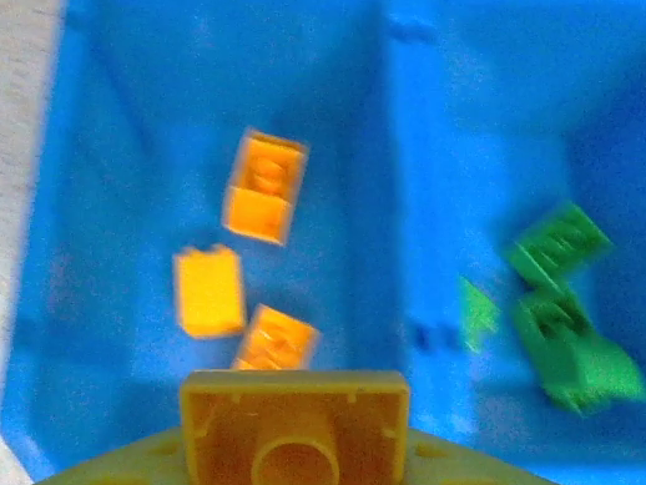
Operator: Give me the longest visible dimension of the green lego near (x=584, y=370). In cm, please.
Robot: Approx. 7.1 centimeters
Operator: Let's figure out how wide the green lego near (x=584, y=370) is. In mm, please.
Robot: Approx. 39 millimeters
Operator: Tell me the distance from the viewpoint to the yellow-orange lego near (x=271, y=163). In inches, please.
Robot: Approx. 10.5 inches
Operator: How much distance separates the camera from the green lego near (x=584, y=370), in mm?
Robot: Approx. 231 millimeters
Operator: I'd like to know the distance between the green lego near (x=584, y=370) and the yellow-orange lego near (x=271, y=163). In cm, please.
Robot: Approx. 18.9 centimeters
